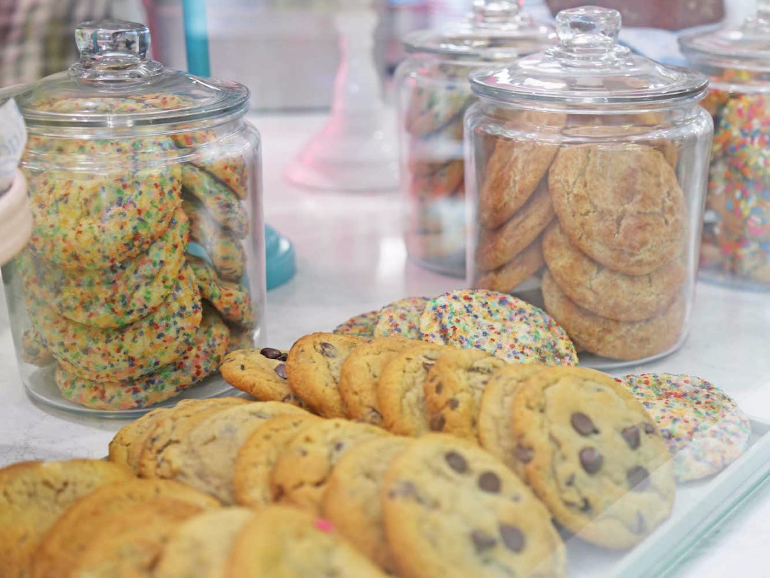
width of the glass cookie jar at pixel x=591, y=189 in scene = 15.1 cm
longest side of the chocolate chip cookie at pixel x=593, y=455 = 9.6 cm
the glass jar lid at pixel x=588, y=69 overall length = 14.4 cm
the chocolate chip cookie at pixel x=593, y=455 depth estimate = 66.8 cm
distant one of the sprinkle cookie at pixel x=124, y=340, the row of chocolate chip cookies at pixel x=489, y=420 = The sprinkle cookie
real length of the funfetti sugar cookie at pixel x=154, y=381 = 10.2 cm
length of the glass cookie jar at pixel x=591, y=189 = 22.5 cm
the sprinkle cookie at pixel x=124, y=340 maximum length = 9.0 cm
